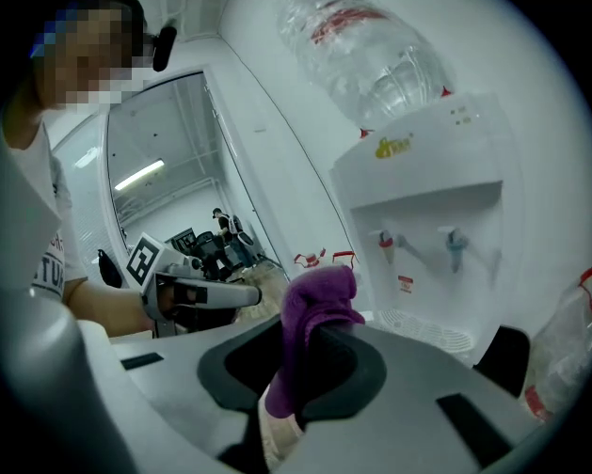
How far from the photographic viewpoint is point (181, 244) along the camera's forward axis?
349.8 cm

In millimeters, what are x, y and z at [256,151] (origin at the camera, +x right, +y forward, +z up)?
(-254, 822, 547)

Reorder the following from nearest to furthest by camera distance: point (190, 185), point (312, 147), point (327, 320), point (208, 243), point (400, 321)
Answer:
point (327, 320)
point (400, 321)
point (312, 147)
point (208, 243)
point (190, 185)

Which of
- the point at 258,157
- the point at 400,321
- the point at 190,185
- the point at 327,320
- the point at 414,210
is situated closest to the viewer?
the point at 327,320

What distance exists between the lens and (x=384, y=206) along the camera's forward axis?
0.216 metres

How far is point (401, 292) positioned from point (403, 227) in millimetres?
167

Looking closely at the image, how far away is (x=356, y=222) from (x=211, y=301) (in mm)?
286

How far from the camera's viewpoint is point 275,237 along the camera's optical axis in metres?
0.884

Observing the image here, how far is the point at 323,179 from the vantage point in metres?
0.647

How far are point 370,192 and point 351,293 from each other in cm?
19.2

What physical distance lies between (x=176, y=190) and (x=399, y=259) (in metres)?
5.070

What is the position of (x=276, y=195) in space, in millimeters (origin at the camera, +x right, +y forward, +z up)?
(-125, 875, 264)

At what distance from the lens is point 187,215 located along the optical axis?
3590 mm

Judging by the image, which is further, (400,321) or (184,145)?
(184,145)

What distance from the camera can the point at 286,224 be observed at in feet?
2.951

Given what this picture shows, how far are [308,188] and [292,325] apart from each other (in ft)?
2.520

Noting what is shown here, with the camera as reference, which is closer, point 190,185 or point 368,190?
point 368,190

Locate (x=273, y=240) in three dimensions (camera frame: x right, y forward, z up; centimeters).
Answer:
(-14.1, 88.2, -2.1)

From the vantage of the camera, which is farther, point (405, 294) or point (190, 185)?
point (190, 185)

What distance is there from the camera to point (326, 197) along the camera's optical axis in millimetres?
689

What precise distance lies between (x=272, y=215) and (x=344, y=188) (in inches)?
25.84

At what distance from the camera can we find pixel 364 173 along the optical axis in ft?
0.690

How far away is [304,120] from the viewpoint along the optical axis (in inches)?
21.88
